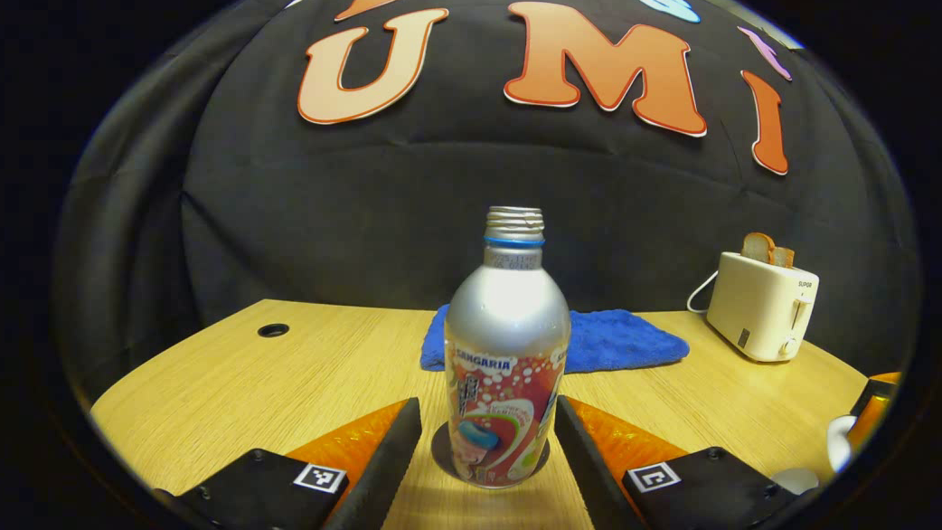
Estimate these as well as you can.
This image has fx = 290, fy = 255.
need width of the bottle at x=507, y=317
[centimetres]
5.1 cm.
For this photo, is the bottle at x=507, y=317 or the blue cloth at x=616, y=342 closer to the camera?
The bottle.
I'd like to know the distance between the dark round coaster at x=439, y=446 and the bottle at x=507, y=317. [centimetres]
15.1 cm.
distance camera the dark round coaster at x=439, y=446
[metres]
0.182 m.
